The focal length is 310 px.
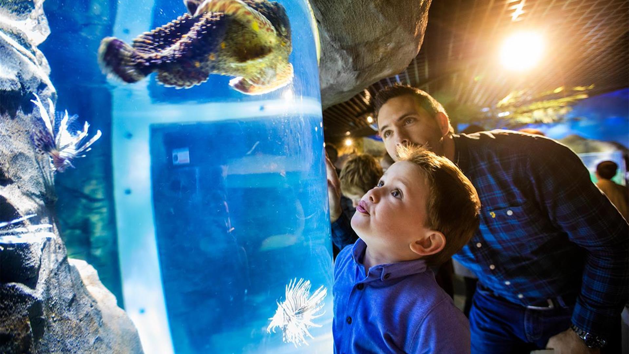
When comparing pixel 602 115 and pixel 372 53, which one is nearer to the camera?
pixel 372 53

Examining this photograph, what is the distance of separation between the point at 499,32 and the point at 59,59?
1.44 m

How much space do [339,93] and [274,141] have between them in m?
1.20

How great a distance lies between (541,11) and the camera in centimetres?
116

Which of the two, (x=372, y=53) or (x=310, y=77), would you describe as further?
(x=372, y=53)

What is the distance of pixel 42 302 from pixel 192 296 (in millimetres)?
198

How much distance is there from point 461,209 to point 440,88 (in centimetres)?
92

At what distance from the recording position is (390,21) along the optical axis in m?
1.07

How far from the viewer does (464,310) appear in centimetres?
221

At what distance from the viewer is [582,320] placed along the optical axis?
0.99 m

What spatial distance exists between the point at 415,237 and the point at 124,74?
631mm

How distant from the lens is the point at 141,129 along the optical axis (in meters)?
0.50

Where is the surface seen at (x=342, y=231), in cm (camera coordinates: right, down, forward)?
(9, 18, 99)

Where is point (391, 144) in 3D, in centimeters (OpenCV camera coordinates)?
(19, -8, 74)

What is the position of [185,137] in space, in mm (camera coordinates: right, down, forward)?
(-219, -68, 521)

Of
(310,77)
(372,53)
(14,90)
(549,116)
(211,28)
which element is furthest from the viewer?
(549,116)

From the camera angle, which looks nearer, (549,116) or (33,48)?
(33,48)

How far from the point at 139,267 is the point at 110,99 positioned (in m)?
0.27

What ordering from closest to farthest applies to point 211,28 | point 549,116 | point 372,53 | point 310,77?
point 211,28 → point 310,77 → point 372,53 → point 549,116

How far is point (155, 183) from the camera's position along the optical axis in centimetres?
50

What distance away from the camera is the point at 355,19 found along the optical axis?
1092mm

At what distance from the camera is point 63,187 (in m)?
0.45

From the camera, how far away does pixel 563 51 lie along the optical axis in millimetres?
1409
